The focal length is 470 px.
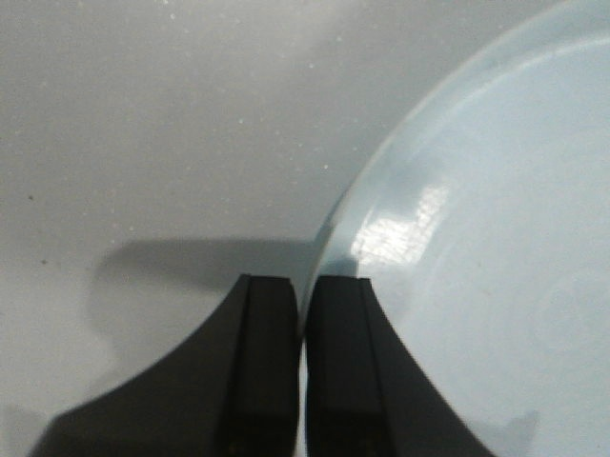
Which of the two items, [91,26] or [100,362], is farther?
[100,362]

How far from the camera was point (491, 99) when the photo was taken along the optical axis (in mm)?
120

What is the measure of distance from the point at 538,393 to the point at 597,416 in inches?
1.00

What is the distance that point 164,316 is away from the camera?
131 millimetres

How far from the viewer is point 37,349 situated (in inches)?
5.09

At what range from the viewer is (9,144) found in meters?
0.11

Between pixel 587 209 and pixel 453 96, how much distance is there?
0.05 meters

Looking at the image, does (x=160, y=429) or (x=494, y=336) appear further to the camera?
(x=494, y=336)

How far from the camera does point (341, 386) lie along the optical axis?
7.7cm

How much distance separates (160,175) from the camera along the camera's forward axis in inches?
4.58

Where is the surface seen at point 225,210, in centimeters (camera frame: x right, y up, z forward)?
(-2.1, -0.1, 12.2)

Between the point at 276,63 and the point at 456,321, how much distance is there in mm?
89

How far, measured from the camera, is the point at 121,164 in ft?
0.38

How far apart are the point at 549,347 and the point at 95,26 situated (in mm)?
151

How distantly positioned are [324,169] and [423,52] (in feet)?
0.12

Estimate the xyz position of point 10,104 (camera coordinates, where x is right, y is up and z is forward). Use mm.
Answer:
(-67, 23, 106)

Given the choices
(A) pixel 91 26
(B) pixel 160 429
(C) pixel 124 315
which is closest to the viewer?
(B) pixel 160 429

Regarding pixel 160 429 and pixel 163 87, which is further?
pixel 163 87

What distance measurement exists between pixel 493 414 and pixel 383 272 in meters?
0.06

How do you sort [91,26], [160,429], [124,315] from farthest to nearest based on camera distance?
1. [124,315]
2. [91,26]
3. [160,429]

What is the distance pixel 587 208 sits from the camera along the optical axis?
0.431 ft

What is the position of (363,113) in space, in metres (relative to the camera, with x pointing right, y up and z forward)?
(0.014, 0.023, 0.117)

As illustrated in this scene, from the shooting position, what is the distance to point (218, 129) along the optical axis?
0.11m
